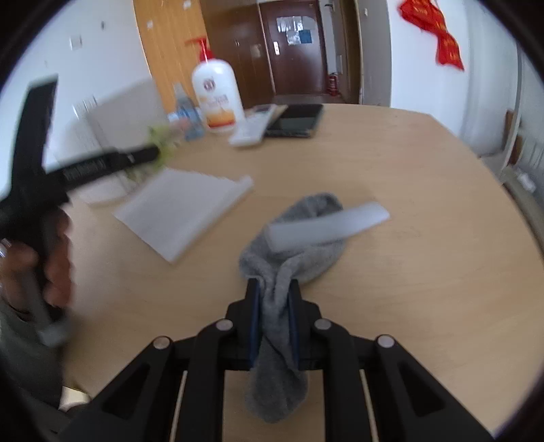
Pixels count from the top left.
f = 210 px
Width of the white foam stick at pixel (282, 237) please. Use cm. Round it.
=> It's about 2 centimetres across.
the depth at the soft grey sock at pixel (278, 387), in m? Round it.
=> The soft grey sock at pixel (278, 387) sits about 0.08 metres away.
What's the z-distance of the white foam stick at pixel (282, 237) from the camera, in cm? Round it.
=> About 15 centimetres.
